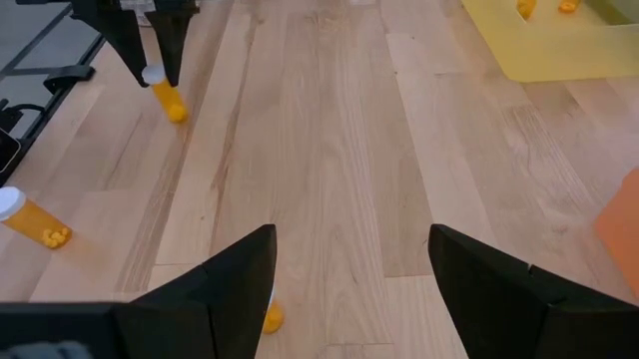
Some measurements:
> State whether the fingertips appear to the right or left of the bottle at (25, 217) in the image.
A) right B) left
A
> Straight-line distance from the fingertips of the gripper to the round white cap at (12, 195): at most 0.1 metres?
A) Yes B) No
B
